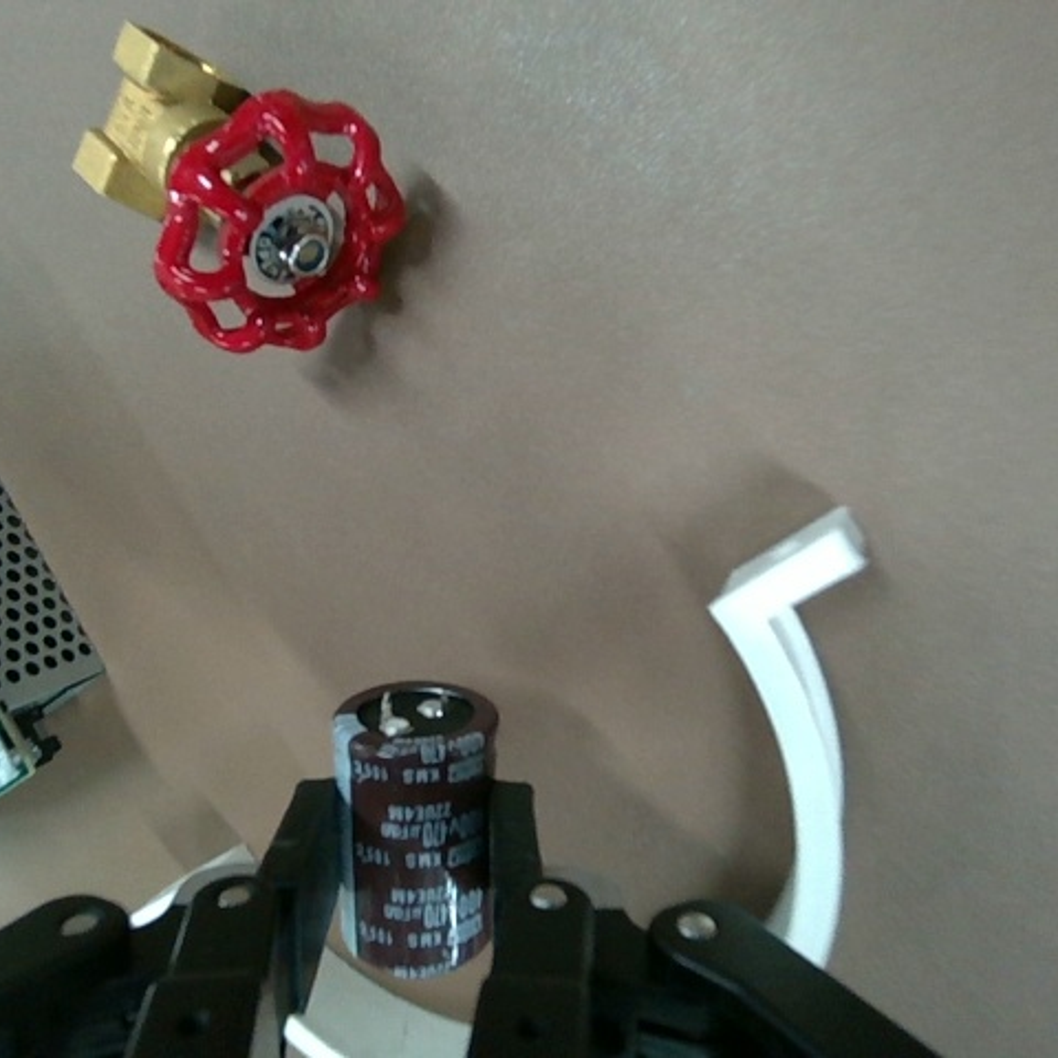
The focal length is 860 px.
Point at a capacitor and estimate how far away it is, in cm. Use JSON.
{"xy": [417, 743], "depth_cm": 14.4}
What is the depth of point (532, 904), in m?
0.116
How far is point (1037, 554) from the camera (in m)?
0.150
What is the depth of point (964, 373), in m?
0.149
